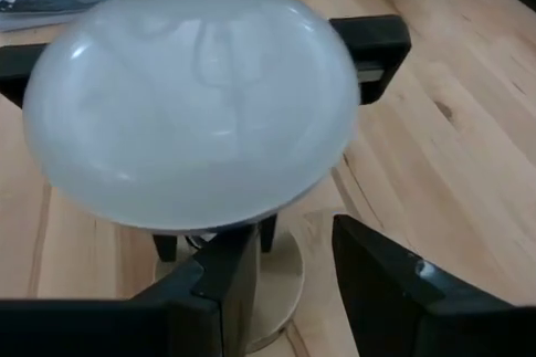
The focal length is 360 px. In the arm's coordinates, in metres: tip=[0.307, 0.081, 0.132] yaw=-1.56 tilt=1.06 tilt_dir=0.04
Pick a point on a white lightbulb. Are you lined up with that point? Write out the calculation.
White lightbulb: pixel (190, 106)
Going straight down, the gripper lands at: (288, 341)
Offset right in the picture ≈ -0.027 m
Offset up in the picture ≈ 0.011 m
Picture right, in the arm's axes = (cos(yaw), sin(yaw)) = (cos(-1.56), sin(-1.56)) = (0.011, -1.000)
Picture up, in the arm's axes = (-sin(yaw), cos(yaw)) = (1.000, 0.011)
Move = offset right · picture right + offset up · picture up = -0.027 · (0.011, -1.000) + 0.011 · (1.000, 0.011) = (0.011, 0.027) m
Target = tip + move = (0.307, 0.081) + (0.011, 0.027) = (0.318, 0.108) m
Distance to move = √(0.011² + 0.027²) = 0.029 m
Lined up (within 0.02 m)? 0.029 ≥ 0.02, so no
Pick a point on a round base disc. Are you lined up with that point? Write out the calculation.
Round base disc: pixel (281, 269)
Going straight down, the gripper lands at: (288, 341)
Offset right in the picture ≈ -0.004 m
Offset up in the picture ≈ 0.037 m
Picture right, in the arm's axes = (cos(yaw), sin(yaw)) = (cos(-1.56), sin(-1.56)) = (0.011, -1.000)
Picture up, in the arm's axes = (-sin(yaw), cos(yaw)) = (1.000, 0.011)
Move = offset right · picture right + offset up · picture up = -0.004 · (0.011, -1.000) + 0.037 · (1.000, 0.011) = (0.037, 0.004) m
Target = tip + move = (0.307, 0.081) + (0.037, 0.004) = (0.344, 0.085) m
Distance to move = √(0.037² + 0.004²) = 0.037 m
Lined up (within 0.02 m)? 0.037 ≥ 0.02, so no
